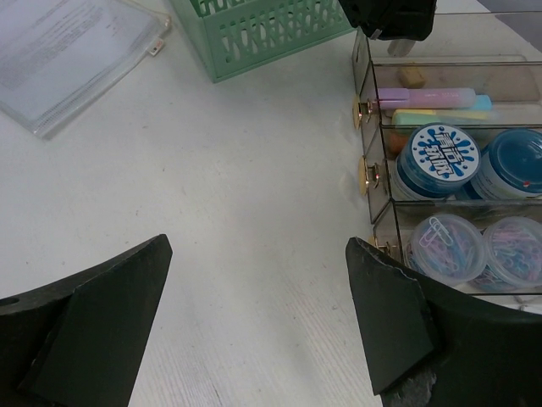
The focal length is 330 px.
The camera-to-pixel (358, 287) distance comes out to thirteen centimetres.
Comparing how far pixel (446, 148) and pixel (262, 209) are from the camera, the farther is pixel (262, 209).
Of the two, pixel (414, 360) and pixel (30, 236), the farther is pixel (30, 236).
